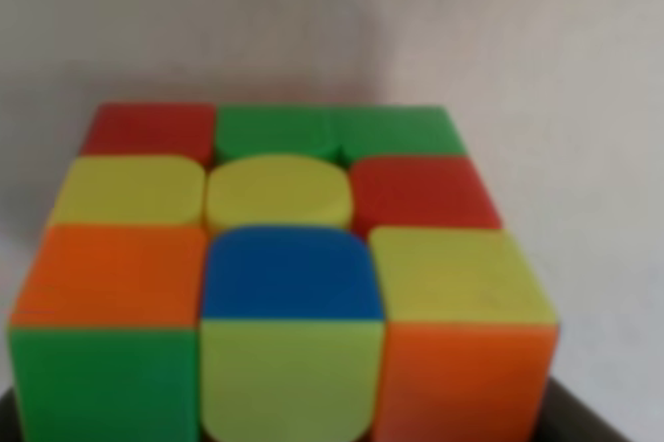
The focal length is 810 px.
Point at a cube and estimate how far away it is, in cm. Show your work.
Position in the image: (472, 332)
Opposite edges: (387, 339), (555, 339)
Span in the image = 555 - 387 = 168 px
Actual span ~ 1.8 cm
Depth = focal length * actual span / span in the image = 810 * 1.8 / 168 = 8.7 cm
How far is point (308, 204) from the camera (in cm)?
10.1
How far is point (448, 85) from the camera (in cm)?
14.2
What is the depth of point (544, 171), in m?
0.153
